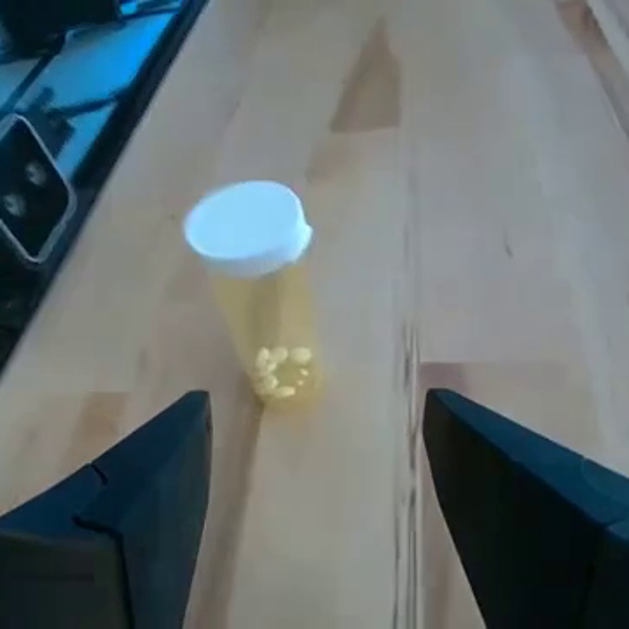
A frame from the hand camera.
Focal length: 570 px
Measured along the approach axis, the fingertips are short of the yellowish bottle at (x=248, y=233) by 23 millimetres.
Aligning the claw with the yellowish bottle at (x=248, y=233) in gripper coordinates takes 16 millimetres left and 30 millimetres up.
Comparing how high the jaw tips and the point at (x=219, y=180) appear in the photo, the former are lower.
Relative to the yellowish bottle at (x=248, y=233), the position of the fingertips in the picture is lower.
